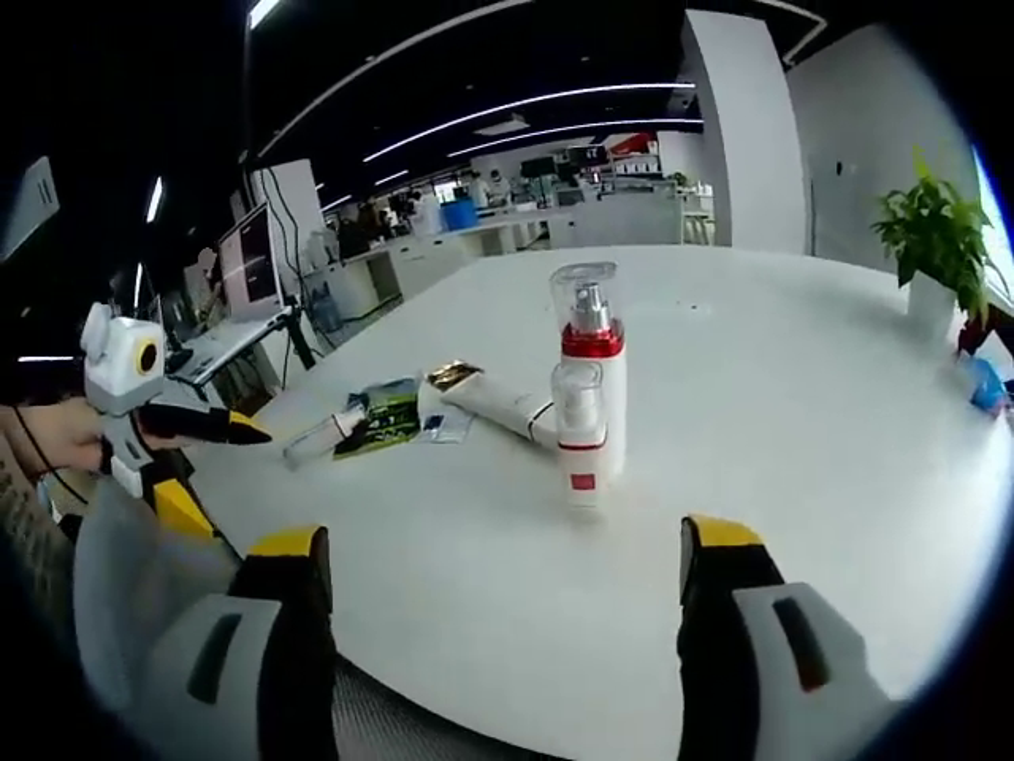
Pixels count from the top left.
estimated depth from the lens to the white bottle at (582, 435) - 176 mm
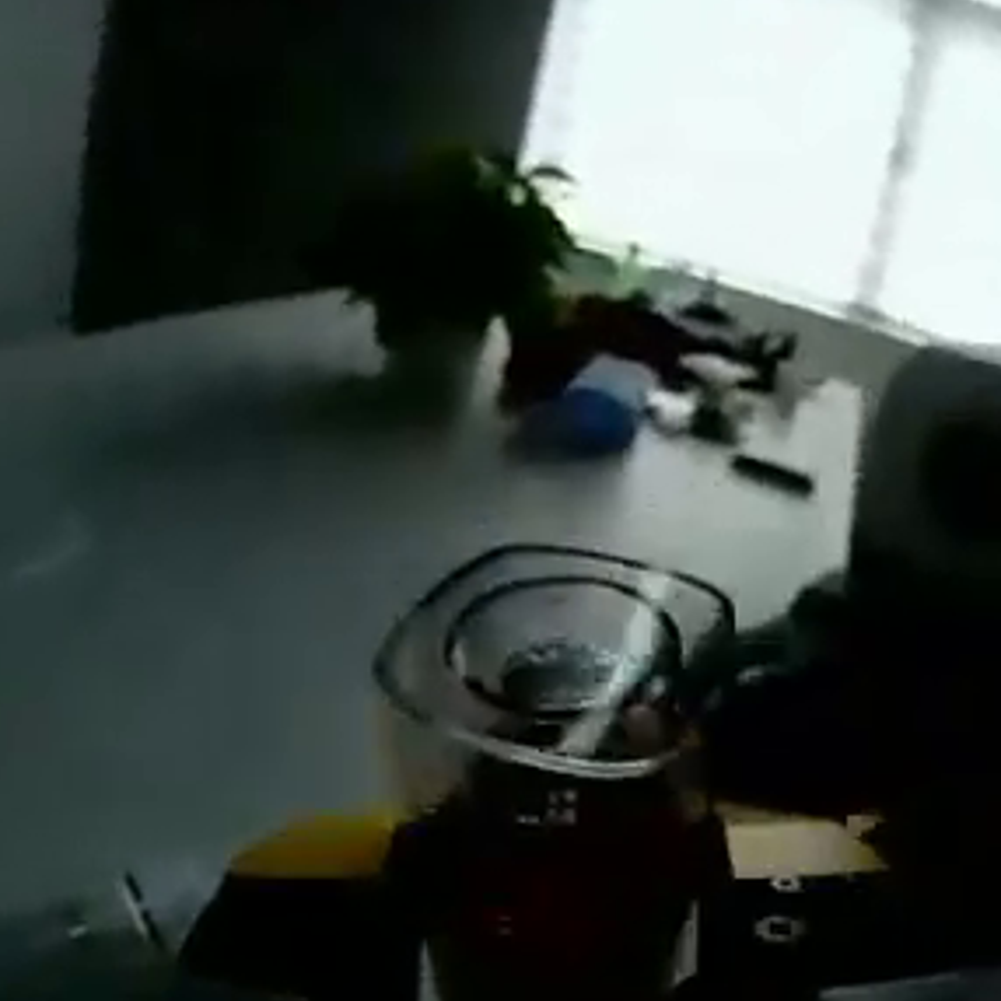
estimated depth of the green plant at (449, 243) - 905 mm
